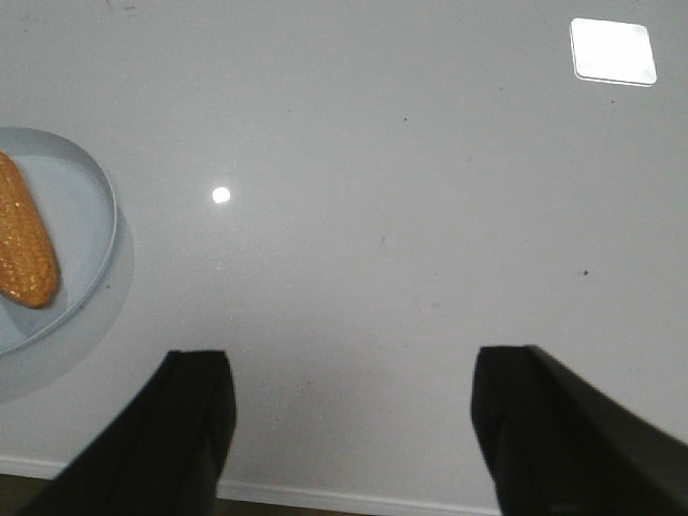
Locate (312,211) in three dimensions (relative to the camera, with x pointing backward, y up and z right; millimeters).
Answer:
(-406, 26, -22)

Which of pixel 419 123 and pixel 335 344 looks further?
pixel 419 123

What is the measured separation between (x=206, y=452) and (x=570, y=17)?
548 millimetres

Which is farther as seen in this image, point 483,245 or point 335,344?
point 483,245

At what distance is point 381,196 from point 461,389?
15.6 centimetres

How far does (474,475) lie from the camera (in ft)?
1.079

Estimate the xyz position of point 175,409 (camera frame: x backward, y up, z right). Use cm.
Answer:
(-9.2, -2.8, -2.8)

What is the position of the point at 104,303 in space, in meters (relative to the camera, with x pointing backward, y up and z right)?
(-0.368, -0.040, -0.163)

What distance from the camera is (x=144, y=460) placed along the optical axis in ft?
0.262

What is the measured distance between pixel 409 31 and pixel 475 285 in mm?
256

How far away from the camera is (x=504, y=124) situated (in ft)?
1.480

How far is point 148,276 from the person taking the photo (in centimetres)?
37.8

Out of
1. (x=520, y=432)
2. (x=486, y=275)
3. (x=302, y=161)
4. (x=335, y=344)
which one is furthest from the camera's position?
(x=302, y=161)

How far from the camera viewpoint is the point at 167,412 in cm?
9.1

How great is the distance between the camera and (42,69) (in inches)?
18.02

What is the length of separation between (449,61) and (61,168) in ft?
1.111

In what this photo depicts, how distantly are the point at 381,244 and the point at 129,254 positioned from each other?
183mm

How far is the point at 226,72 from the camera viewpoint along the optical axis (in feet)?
1.523

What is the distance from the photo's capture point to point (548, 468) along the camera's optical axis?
80mm

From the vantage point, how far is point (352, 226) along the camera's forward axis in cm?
40.2

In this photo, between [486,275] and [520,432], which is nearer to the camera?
[520,432]

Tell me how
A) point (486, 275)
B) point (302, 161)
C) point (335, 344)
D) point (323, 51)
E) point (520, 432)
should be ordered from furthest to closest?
point (323, 51), point (302, 161), point (486, 275), point (335, 344), point (520, 432)
